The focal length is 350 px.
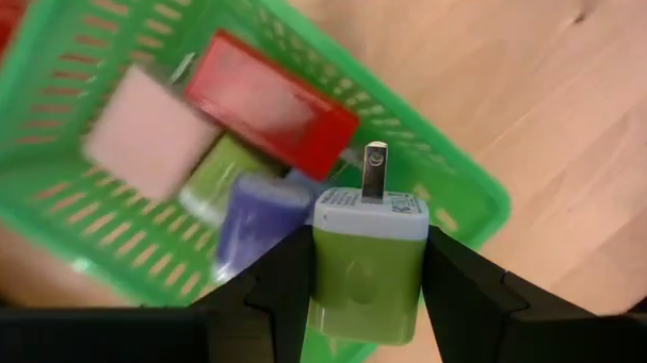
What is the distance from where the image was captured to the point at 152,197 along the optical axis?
146 mm

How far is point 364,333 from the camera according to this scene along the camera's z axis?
0.309 feet

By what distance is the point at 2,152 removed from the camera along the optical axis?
0.390ft

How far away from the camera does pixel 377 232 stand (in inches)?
3.54

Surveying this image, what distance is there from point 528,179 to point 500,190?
0.073 m

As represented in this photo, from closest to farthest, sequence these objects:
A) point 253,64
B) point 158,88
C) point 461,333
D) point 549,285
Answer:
1. point 461,333
2. point 253,64
3. point 158,88
4. point 549,285

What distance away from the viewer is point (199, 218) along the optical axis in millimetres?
156

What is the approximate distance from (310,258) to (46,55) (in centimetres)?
10.7

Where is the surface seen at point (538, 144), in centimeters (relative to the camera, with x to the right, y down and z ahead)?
(10.5, -1.8, 16.4)

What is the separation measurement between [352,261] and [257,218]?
0.123 ft

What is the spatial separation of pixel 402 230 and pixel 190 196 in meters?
0.091

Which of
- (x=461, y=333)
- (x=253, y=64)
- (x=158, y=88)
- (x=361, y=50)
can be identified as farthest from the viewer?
(x=361, y=50)

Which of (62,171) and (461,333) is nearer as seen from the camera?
(461,333)

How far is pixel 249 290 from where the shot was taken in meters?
0.065

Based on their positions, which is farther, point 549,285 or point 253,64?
point 549,285

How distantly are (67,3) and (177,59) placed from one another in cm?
4.9

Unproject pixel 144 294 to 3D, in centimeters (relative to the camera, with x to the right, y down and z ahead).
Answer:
(-6.5, 4.1, 12.6)

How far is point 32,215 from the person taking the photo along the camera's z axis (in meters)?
0.124

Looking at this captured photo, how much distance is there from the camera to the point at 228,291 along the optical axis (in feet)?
0.213

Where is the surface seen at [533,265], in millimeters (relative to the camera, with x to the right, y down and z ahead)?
(113, 46, 182)

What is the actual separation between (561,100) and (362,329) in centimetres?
14.3

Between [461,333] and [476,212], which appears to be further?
[476,212]

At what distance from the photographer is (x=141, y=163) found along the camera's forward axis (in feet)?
0.464
